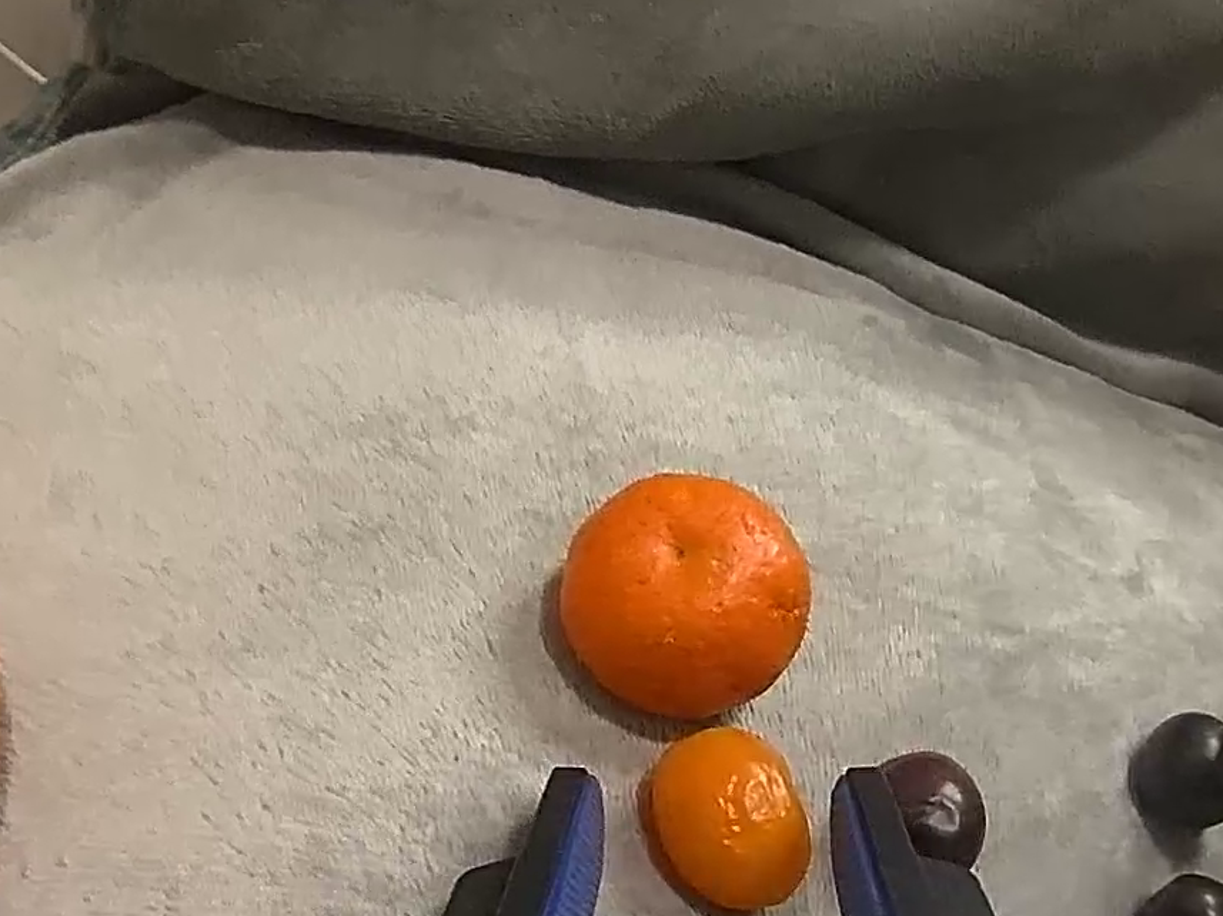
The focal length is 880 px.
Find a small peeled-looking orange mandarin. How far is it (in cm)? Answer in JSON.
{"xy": [729, 815], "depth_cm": 12.3}
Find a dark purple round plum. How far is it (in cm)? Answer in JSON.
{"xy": [936, 805], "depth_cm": 13.7}
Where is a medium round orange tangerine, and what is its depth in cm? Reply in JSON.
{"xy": [687, 594], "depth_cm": 13.1}
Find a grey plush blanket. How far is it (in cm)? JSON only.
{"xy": [337, 477], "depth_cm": 14.7}
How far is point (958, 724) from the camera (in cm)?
16.7
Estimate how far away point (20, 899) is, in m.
0.09
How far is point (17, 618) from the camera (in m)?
0.11
